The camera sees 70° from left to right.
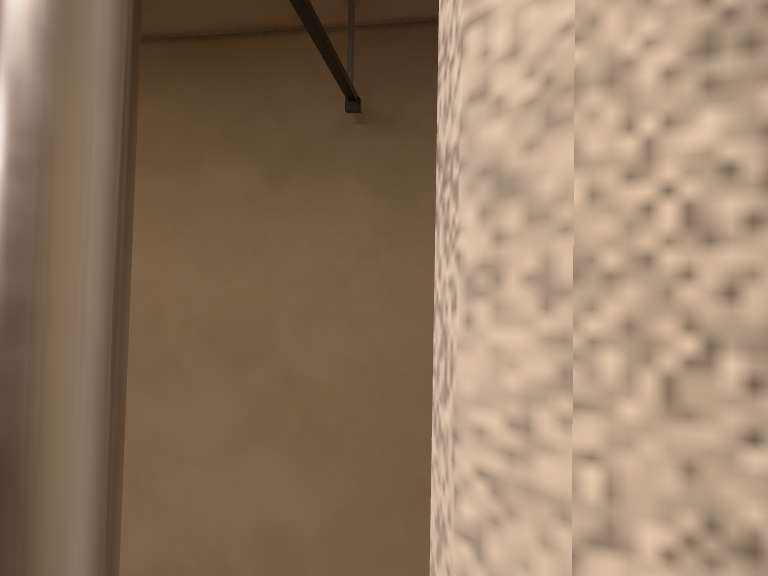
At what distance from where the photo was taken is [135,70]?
21.3 centimetres

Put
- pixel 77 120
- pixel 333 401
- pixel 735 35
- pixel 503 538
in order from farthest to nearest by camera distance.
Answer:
pixel 333 401 > pixel 77 120 > pixel 503 538 > pixel 735 35

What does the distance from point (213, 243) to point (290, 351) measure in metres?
0.665

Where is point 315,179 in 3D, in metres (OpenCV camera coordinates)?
(-0.332, -0.526, 2.643)

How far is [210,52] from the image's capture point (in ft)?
9.054

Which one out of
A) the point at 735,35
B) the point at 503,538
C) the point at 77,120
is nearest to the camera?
the point at 735,35

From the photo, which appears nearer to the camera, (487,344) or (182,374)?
(487,344)

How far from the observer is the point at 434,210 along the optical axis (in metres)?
2.545

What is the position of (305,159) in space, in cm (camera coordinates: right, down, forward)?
(-38.2, -62.5, 265.5)

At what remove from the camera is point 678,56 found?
0.130m

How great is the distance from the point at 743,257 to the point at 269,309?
260.8 cm

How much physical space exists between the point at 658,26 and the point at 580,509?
0.390ft

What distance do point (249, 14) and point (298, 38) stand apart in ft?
0.823

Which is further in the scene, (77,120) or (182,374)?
(182,374)

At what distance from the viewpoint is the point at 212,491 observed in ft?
8.704

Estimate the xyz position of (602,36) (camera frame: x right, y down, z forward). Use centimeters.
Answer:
(5.5, -6.3, 13.7)

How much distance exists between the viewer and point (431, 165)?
2557 mm

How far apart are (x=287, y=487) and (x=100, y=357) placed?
2599 mm

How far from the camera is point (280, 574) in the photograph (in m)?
2.582

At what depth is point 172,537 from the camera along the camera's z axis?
2.674m

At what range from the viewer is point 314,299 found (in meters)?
2.616

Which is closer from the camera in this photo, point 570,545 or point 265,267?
point 570,545

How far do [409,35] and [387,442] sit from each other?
192.5cm
